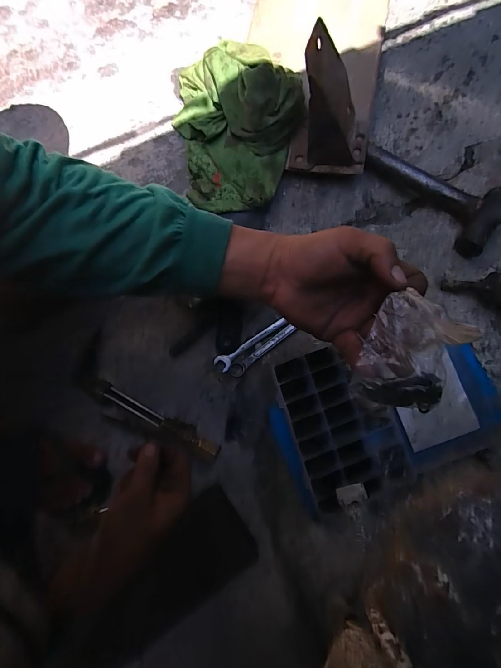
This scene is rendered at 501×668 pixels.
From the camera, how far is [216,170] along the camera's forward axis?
23.44 inches

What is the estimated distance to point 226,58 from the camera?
561 millimetres

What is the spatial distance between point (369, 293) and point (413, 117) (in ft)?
1.88

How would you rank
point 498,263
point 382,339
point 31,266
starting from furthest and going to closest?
1. point 498,263
2. point 31,266
3. point 382,339

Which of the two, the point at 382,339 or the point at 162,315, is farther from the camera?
the point at 162,315

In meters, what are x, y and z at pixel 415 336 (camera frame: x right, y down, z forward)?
(0.111, 0.001, 0.216)

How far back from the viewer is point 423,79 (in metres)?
0.65

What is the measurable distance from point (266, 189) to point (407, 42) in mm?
483

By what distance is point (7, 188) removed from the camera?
0.737 feet

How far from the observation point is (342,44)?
618mm

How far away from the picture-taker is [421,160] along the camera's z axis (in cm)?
61.7

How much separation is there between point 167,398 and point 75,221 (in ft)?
1.10

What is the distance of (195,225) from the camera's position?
266 mm

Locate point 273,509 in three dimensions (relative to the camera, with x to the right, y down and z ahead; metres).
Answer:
(0.035, 0.268, 0.491)

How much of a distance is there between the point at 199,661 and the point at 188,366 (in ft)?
1.35

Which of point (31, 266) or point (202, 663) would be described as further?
point (202, 663)

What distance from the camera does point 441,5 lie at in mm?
706

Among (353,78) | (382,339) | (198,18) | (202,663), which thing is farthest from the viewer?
(198,18)

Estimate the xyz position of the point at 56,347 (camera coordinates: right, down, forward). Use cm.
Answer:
(-32.0, 2.2, 52.9)

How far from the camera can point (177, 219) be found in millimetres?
261

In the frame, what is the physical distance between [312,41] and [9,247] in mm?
444

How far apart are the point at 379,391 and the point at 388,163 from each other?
19.37 inches

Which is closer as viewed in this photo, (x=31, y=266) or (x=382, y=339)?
(x=382, y=339)
